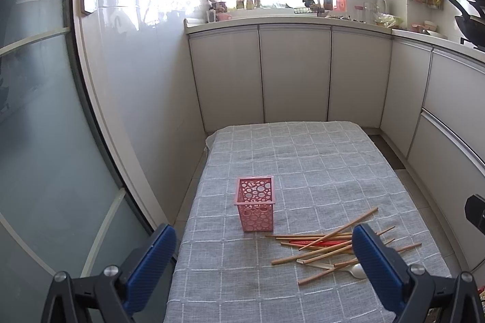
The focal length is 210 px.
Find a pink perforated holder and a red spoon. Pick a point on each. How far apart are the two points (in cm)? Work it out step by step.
Pink perforated holder: at (255, 203), depth ≈ 35.4 cm
Red spoon: at (320, 243), depth ≈ 37.8 cm
Gap in the image plane ≈ 15.0 cm
Depth gap = 37.8 - 35.4 = 2.4 cm
Straight-line distance = √(gap in the image plane² + depth gap²) = √(15.0² + 2.4²) = 15.2 cm
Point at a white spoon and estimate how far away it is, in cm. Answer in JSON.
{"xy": [356, 271], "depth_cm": 32.1}
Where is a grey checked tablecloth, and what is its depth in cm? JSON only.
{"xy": [300, 163], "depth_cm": 61.0}
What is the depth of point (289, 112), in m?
1.171
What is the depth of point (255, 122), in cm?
120.0
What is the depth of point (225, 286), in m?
0.330
